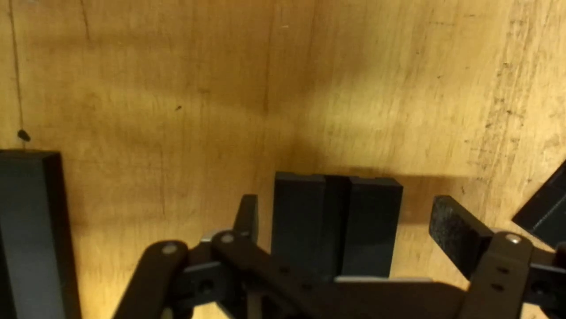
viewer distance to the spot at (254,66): 158 mm
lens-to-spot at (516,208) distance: 178 mm
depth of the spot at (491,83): 161 mm
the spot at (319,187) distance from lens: 158 mm
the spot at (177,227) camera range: 180 mm
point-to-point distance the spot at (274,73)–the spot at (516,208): 150 mm
